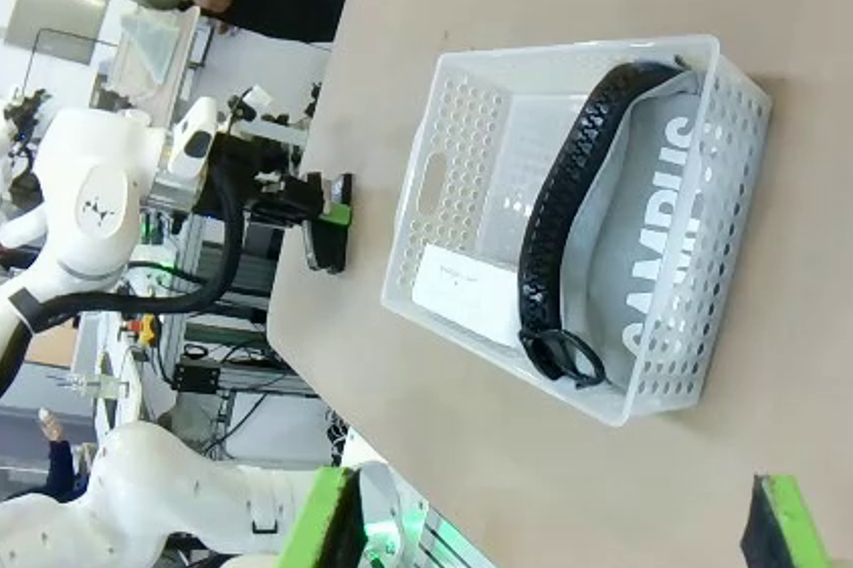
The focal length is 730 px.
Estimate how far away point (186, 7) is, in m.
1.853
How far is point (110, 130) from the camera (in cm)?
66.8
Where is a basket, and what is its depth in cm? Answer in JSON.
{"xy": [461, 138], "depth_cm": 59.8}
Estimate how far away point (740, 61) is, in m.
0.434
